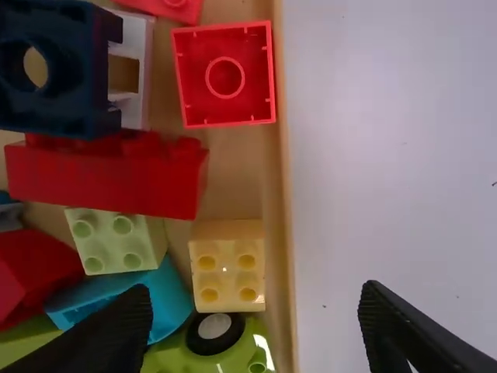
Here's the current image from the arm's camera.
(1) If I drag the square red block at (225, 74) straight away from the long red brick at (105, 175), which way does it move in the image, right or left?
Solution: right
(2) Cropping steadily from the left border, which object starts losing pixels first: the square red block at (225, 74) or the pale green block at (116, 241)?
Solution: the pale green block
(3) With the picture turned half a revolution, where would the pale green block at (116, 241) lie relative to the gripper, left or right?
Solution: right
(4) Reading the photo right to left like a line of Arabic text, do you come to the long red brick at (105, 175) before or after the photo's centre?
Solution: after
